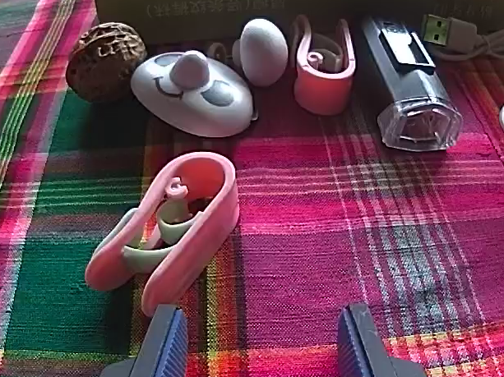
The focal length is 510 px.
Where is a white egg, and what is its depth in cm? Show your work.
Position in the image: (264, 50)
Opposite edges: (237, 50), (288, 54)
Span in pixels = sqrt((288 - 237)^2 + (54 - 50)^2) = 51 px
True span ≈ 1.9 cm
Depth = focal length * true span / span in pixels = 510 * 1.9 / 51 = 19.0 cm
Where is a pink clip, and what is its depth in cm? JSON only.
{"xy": [323, 65], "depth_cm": 18.8}
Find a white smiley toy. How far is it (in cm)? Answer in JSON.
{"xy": [192, 94], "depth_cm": 16.3}
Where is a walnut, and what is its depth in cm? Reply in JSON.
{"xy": [105, 59], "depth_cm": 17.0}
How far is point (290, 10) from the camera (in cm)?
20.9
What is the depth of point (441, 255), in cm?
14.4
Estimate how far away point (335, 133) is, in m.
0.18
